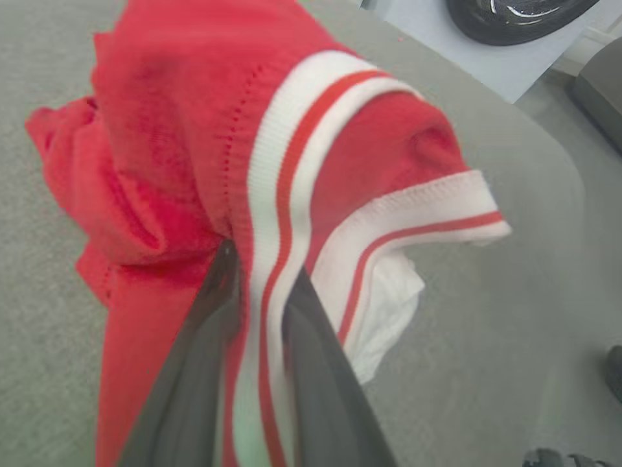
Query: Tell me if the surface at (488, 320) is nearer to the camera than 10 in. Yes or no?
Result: Yes.
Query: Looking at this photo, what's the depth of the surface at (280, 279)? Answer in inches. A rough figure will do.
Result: 3 in or so.
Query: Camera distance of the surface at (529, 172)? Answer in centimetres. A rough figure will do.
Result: Its depth is about 33 cm.
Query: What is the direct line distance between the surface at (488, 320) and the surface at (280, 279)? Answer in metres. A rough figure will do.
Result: I get 0.17 m.
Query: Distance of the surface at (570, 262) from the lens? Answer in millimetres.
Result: Its depth is about 263 mm.
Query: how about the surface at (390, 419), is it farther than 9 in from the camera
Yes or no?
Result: No.
